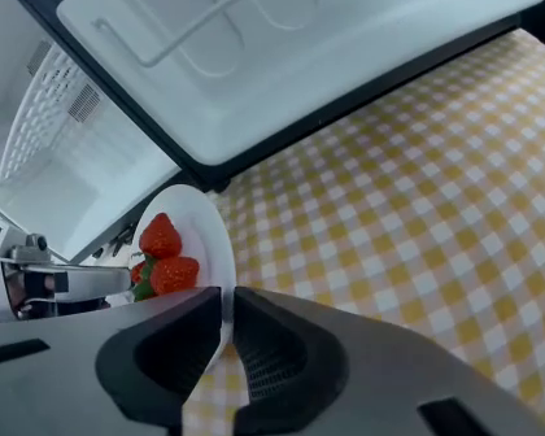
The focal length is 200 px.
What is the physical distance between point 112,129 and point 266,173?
0.378 meters

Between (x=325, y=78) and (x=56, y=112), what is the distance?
20.88 inches

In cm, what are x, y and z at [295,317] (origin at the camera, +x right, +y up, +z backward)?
(1.1, -4.1, -8.1)

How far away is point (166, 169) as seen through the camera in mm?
215

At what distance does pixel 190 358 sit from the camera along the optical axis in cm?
7.8

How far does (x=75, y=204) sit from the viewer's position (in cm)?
32.3

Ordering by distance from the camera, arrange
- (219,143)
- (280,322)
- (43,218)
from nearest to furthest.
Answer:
(280,322), (219,143), (43,218)

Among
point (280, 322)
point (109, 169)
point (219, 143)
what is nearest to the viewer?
point (280, 322)

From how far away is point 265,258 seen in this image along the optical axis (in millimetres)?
150

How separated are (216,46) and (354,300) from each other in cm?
16.6

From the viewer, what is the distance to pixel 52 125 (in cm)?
23.8

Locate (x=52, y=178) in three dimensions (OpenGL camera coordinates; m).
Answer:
(-0.504, 0.079, -0.273)

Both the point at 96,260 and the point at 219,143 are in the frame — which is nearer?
the point at 219,143

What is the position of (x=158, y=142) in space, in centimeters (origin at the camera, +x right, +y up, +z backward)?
(-9.2, 6.2, -13.5)

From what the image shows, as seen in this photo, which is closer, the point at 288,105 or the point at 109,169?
the point at 288,105

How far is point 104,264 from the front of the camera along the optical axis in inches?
11.88

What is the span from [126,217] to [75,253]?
0.604 ft

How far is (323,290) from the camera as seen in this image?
0.120 meters

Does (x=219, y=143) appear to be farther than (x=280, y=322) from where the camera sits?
Yes

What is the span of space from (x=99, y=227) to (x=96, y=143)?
0.228 meters

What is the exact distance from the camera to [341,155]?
0.165 meters

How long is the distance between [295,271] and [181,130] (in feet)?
0.369

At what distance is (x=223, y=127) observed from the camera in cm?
10.5
